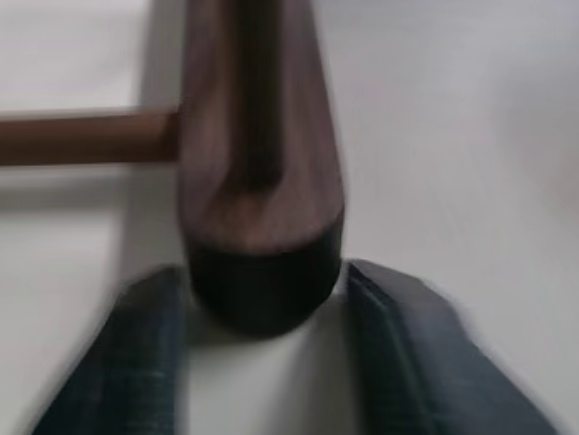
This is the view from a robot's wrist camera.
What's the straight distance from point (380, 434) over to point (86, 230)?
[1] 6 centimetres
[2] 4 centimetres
[1] 6 centimetres
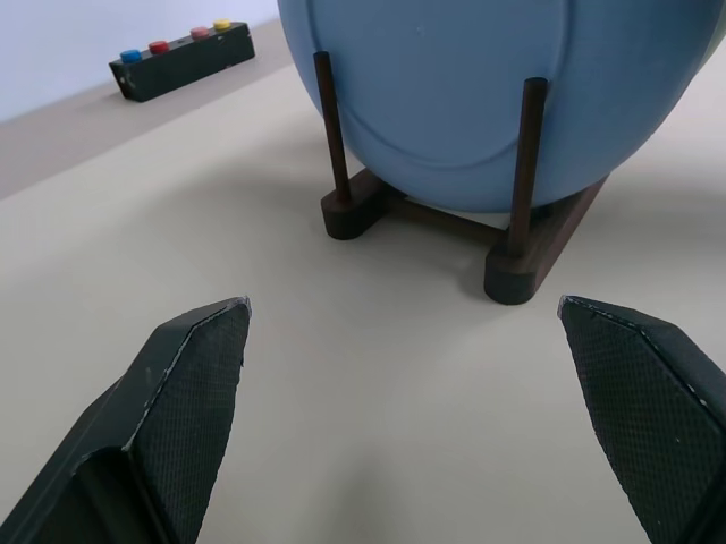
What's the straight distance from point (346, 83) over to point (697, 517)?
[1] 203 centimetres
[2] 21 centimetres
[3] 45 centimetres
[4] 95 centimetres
[2] 21 centimetres
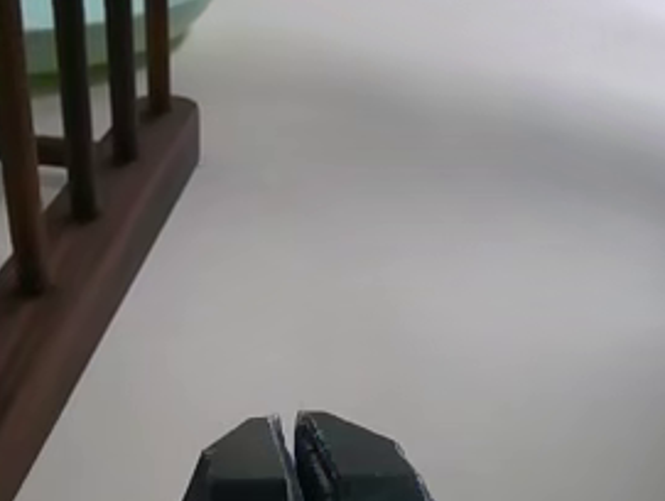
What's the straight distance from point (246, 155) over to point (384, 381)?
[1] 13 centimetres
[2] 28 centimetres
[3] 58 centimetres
[1] 13 centimetres
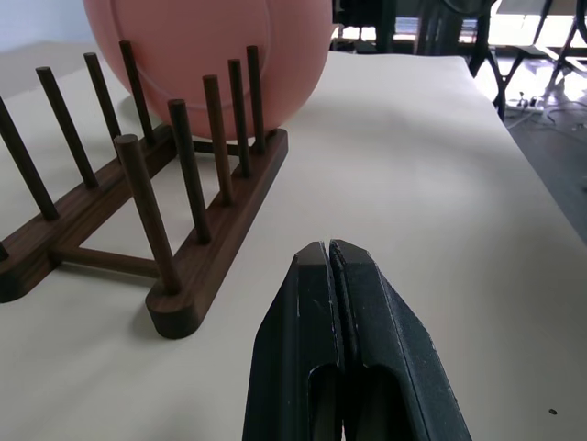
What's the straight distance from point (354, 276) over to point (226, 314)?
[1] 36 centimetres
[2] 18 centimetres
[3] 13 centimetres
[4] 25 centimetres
[3] 13 centimetres
